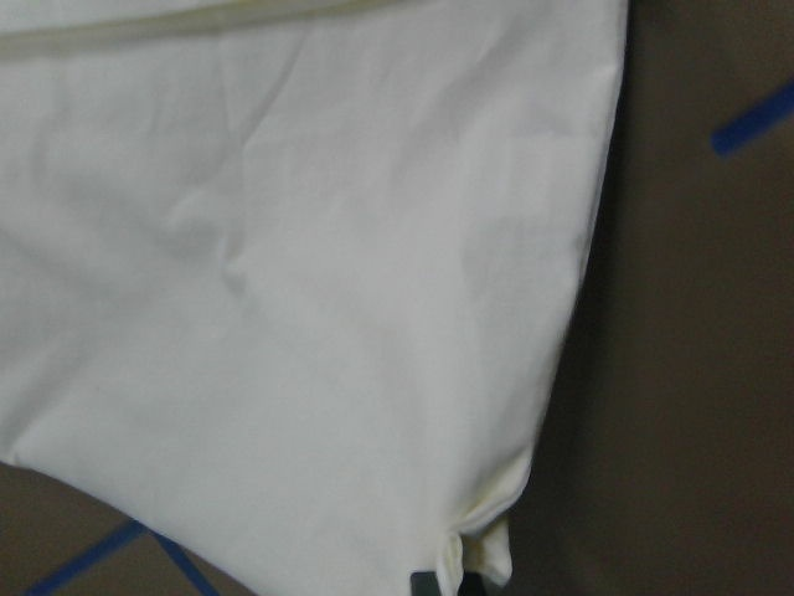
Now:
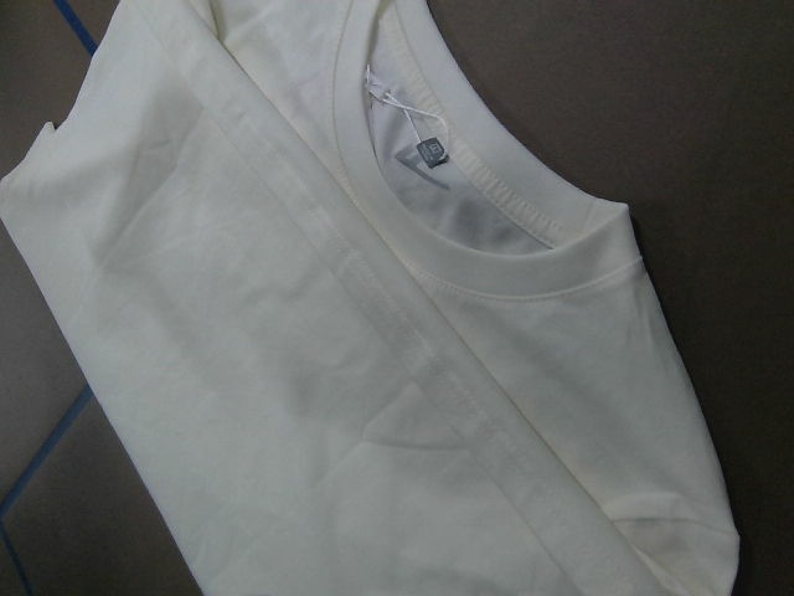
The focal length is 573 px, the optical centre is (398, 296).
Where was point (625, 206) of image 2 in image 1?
out of view
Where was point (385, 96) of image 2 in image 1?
out of view
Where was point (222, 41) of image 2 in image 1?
out of view
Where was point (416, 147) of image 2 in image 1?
out of view
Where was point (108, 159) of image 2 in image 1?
out of view
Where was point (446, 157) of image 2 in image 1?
out of view
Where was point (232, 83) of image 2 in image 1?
out of view
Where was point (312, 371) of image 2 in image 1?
out of view
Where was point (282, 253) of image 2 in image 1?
out of view
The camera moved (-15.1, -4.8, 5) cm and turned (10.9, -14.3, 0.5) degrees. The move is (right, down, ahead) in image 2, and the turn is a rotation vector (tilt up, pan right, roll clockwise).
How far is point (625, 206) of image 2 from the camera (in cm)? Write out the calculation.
Match in image 1: out of view, so can't triangulate
Depth ≈ 24.2 cm
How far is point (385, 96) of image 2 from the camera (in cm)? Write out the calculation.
Match in image 1: out of view, so can't triangulate
Depth ≈ 29.3 cm
